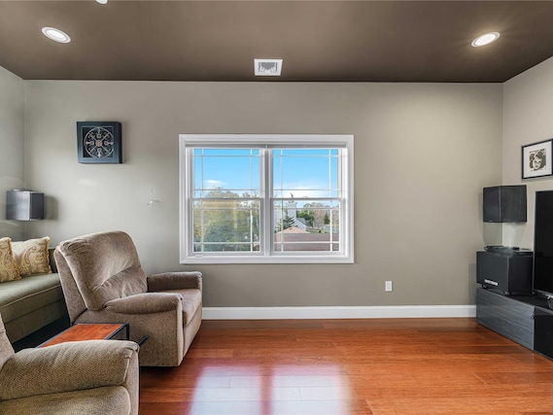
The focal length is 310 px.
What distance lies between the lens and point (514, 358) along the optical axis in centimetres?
267

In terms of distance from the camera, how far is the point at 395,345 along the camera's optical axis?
287 cm

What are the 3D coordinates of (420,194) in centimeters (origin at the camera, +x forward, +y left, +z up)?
(359, -165, 15)

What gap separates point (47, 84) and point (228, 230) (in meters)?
2.63

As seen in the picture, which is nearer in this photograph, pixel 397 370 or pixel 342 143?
pixel 397 370

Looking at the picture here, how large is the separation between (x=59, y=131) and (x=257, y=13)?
2621 millimetres

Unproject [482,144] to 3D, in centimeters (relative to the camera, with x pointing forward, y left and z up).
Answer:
(362, -237, 73)

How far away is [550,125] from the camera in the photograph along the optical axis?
3095 mm

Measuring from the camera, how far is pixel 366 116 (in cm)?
355

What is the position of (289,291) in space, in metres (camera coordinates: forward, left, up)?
(3.49, -0.14, -0.95)

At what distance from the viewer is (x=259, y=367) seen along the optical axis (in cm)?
243

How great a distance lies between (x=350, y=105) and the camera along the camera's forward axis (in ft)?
11.6

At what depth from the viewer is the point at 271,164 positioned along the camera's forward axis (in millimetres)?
3549

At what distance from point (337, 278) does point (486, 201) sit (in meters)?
1.82

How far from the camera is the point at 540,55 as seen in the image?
119 inches

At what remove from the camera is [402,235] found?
3574 mm

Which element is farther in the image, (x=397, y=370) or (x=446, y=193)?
(x=446, y=193)

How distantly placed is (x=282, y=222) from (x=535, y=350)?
2.58 meters

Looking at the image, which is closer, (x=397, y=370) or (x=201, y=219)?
(x=397, y=370)

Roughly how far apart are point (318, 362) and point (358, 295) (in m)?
1.20

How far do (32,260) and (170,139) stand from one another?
5.96 ft
